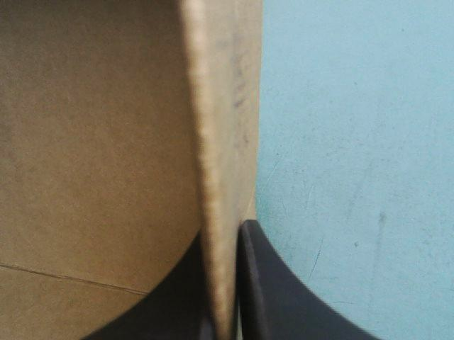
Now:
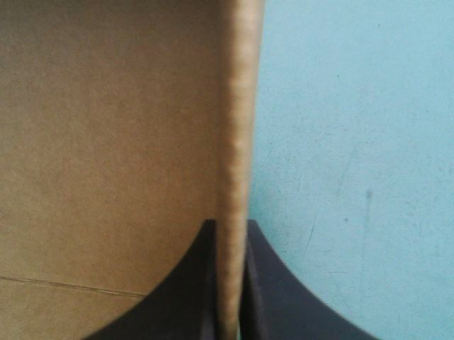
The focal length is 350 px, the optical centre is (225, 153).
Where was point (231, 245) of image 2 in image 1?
moved
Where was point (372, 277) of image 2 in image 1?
[380, 310]
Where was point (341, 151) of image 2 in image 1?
[354, 168]
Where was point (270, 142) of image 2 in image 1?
[277, 153]
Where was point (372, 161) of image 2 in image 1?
[388, 181]
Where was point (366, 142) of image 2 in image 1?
[382, 159]
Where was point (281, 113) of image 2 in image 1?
[291, 121]
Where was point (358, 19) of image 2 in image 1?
[380, 22]
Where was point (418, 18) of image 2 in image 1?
[445, 25]
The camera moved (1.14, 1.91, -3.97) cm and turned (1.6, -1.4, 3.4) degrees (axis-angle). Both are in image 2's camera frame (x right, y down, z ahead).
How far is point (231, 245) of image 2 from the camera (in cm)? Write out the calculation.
Same point in image 1: it moved, so can't triangulate
Depth by eye ≈ 9.4 cm
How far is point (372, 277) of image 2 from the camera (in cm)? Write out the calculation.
Same point in image 1: (380, 310)
Lens distortion: small
Without the rotation = (380, 310) rotated by (-1.6, 1.4, -3.4) degrees = (402, 314)
Parallax in y = 314 - 277 = 37 px
Pixels from centre = 314 - 153 = 161 px
Depth = (focal length * move down - pixels from centre * move ahead) / parallax = (350 * 1.91 - 161 * (-3.97)) / 37 = (668.5 - (-639.17)) / 37 = 1307.67 / 37 = 35.3 cm
